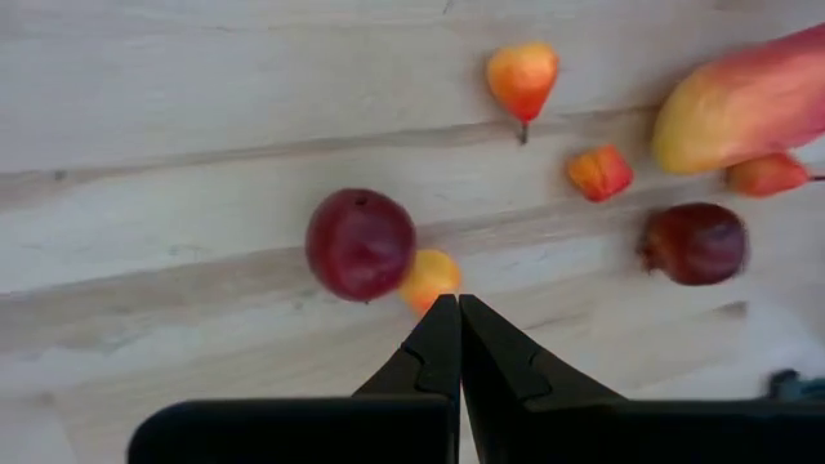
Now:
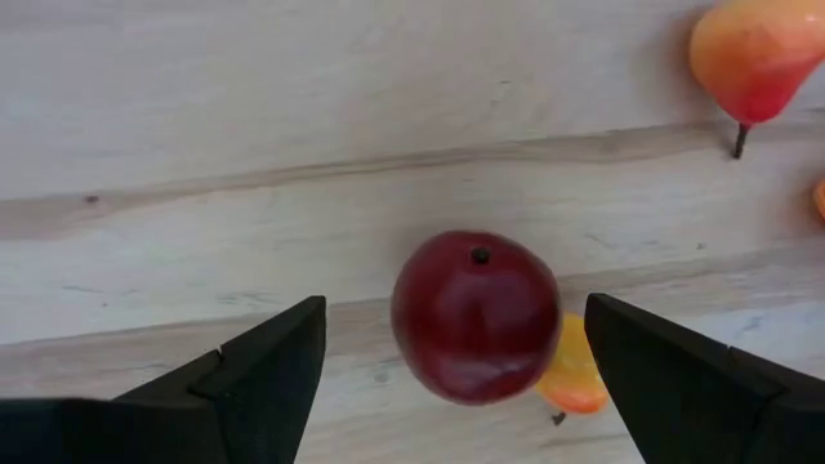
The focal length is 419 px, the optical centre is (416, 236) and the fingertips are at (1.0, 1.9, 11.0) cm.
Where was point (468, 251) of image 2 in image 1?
[353, 198]
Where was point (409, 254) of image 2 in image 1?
[314, 207]
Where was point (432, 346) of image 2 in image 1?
[334, 261]
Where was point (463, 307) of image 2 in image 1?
[352, 232]
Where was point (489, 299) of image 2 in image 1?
[368, 226]
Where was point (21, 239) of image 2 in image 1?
out of view
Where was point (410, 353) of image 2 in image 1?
[320, 273]
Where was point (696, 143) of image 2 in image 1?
[501, 134]
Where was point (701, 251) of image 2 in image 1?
[510, 206]
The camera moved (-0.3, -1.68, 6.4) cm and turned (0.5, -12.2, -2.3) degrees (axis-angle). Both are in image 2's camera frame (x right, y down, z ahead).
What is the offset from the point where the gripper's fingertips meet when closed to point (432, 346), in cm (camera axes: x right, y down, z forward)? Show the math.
In image 1: (334, 261)
Lens distortion: small
Corrected for the turn = (334, 261) rotated by (-0.5, 12.2, 2.3) degrees = (423, 263)
Shift in y = 263 - 346 = -83 px
Pixels from centre = 263 - 236 = 27 px
Depth = (focal length * move down - pixels from centre * move ahead) / shift = (419 * (-1.68) - 27 * 6.4) / (-83) = (-703.92 - 172.8) / (-83) = -876.72 / (-83) = 10.6 cm
Right of the camera = (x - centre x) * depth / focal length = (432 - 416) * 10.6 / 419 = 0.4 cm
Down from the camera = (y - centre y) * depth / focal length = (346 - 236) * 10.6 / 419 = 2.8 cm
From the fingertips = (right, down, depth) - fingertips = (0.4, 2.8, 10.6) - (1.0, 1.9, 11.0) = (-0.6, 0.9, -0.4) cm
Would closing now pinch that exact spot? yes
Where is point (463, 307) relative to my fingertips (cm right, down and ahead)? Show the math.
In image 1: (352, 232)
Lens distortion: small
Corrected for the turn = (352, 232) rotated by (-0.5, 12.2, 2.3) degrees = (442, 235)
Shift in y = 235 - 307 = -72 px
Pixels from centre = 235 - 236 = -1 px
Depth = (focal length * move down - pixels from centre * move ahead) / shift = (419 * (-1.68) - (-1) * 6.4) / (-72) = (-703.92 - (-6.4)) / (-72) = -697.52 / (-72) = 9.7 cm
Right of the camera = (x - centre x) * depth / focal length = (463 - 416) * 9.7 / 419 = 1.1 cm
Down from the camera = (y - centre y) * depth / focal length = (307 - 236) * 9.7 / 419 = 1.6 cm
From the fingertips = (right, down, depth) - fingertips = (1.1, 1.6, 9.7) - (1.0, 1.9, 11.0) = (0.1, -0.3, -1.3) cm
Would closing now pinch that exact spot? yes
